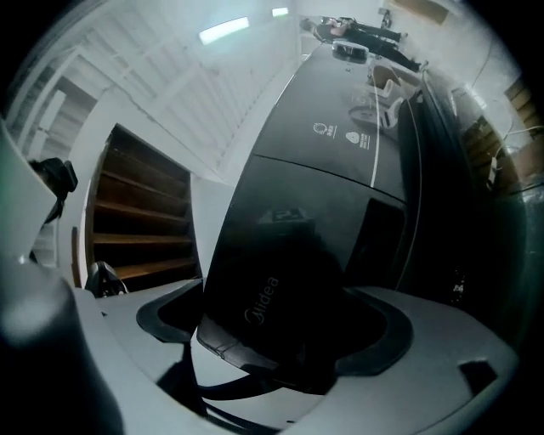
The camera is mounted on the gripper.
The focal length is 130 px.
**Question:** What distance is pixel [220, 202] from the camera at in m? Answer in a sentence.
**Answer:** That's 1.72 m.

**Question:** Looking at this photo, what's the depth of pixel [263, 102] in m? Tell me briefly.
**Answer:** Approximately 2.88 m.

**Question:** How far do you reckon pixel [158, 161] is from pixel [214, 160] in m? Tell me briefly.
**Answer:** approx 1.21 m

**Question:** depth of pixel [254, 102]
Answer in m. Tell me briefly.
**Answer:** Depth: 2.62 m.

